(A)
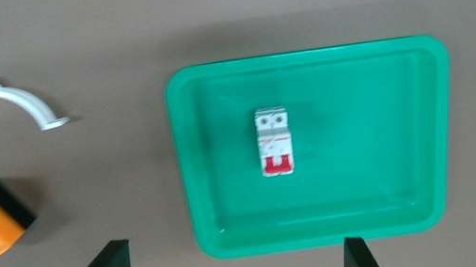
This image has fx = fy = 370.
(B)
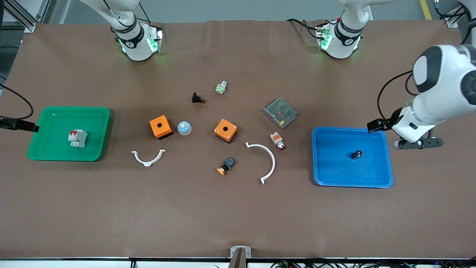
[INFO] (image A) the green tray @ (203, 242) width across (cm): 33
